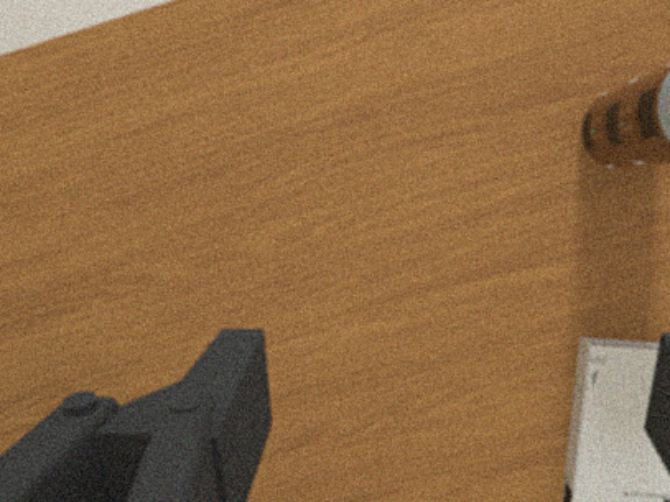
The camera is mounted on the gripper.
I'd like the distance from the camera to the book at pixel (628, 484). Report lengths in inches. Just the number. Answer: 17.0
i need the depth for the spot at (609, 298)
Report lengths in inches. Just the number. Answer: 17.5
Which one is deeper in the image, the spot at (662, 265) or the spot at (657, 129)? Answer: spot at (662, 265)
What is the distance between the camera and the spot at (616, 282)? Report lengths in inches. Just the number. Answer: 17.4
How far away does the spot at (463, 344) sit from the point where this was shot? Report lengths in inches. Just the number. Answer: 17.9
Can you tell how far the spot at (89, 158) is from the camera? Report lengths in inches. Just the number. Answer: 18.3
